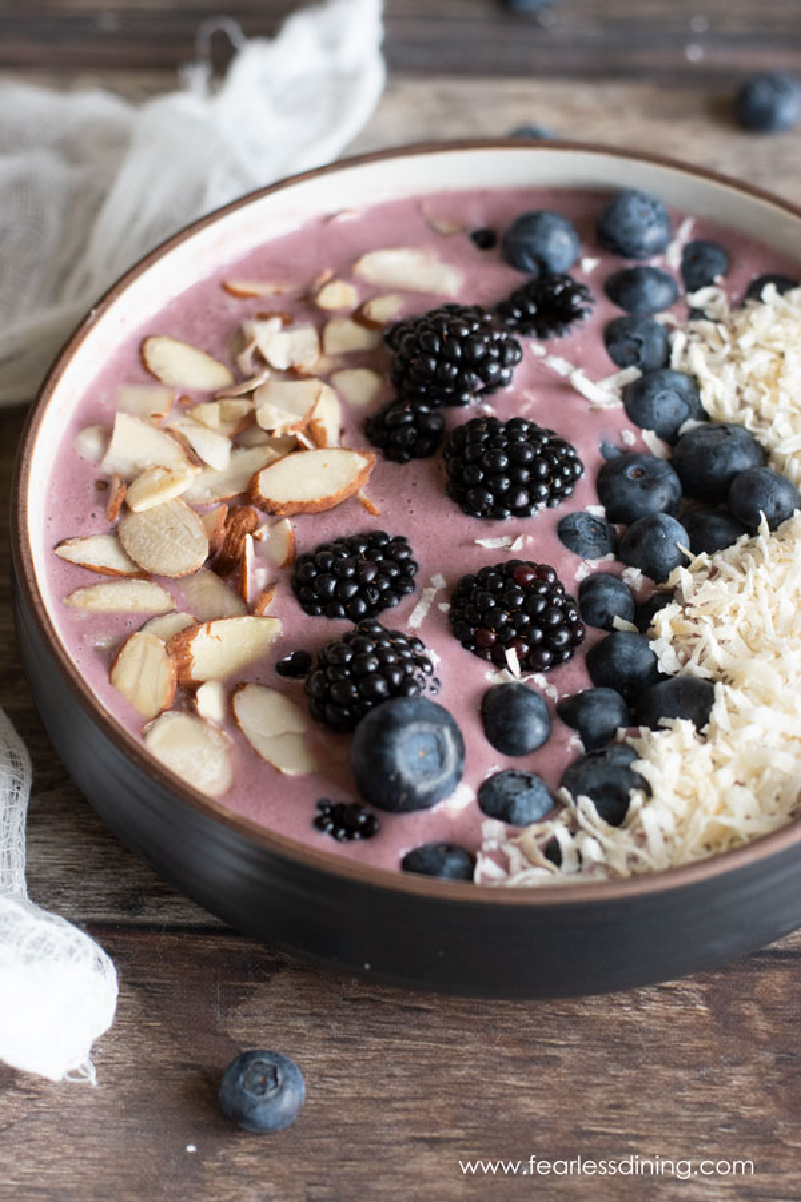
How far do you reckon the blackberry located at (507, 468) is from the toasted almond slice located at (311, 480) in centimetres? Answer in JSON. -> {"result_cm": 3.2}
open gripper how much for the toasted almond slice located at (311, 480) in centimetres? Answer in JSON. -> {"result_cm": 1.0}
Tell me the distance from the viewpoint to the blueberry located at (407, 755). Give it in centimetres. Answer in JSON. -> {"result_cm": 29.8}
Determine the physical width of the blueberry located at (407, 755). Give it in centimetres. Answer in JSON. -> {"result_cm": 1.7}
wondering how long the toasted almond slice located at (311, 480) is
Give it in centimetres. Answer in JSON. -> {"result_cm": 2.1}
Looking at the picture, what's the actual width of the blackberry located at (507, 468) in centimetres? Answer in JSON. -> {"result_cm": 2.2}
